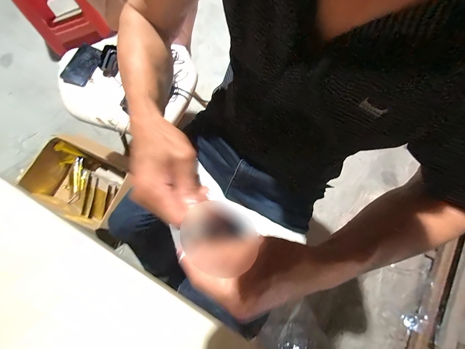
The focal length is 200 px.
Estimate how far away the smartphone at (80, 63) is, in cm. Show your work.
Edge pixels: (95, 47), (70, 84)
Real size across the line of sight ≈ 15.2 cm
Apparent size = √((95 - 70)² + (84 - 47)²) = 45 px
Distance = focal length × real size / apparent size = 200 × 15.2 / 45 = 67.6 cm
